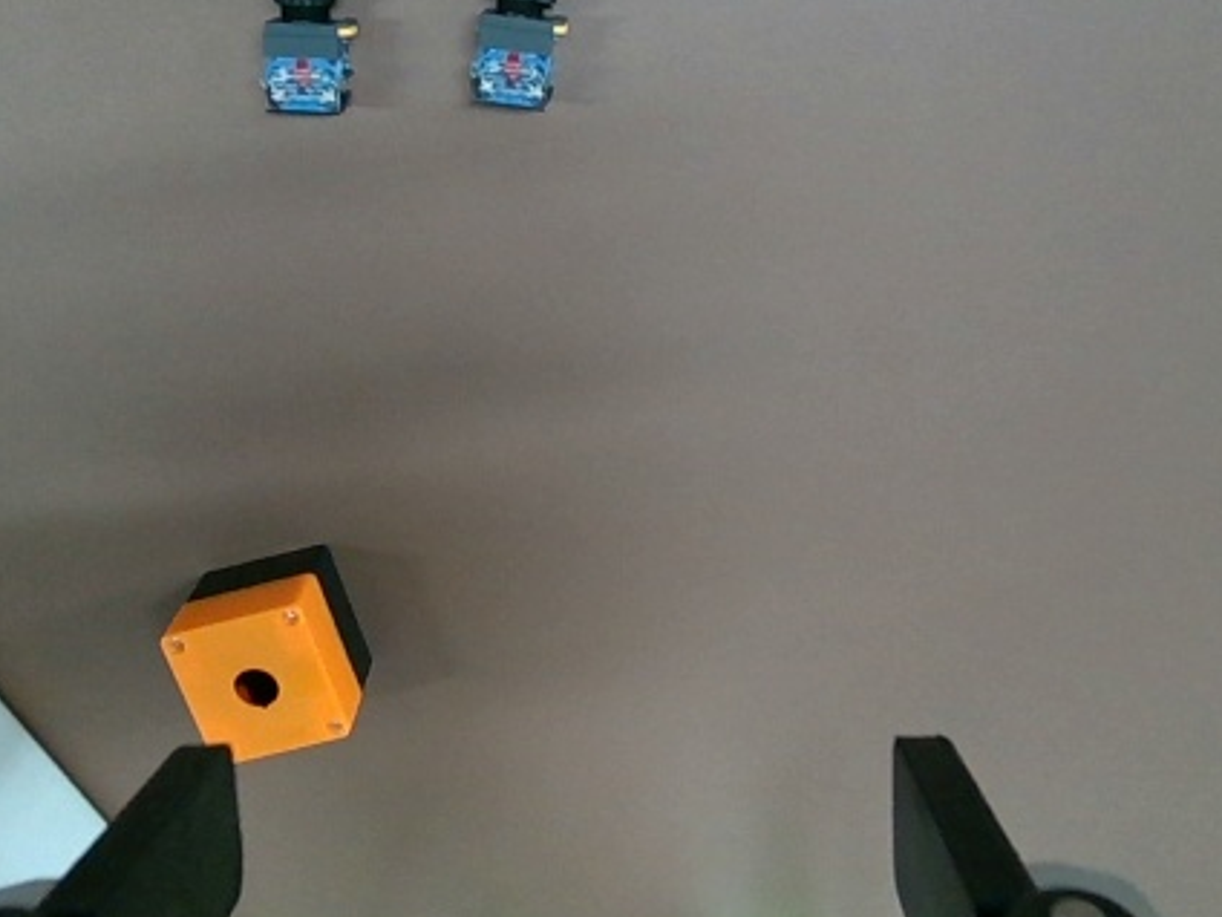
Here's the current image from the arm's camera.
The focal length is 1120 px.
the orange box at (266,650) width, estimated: 9 centimeters
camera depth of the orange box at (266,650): 54 centimeters
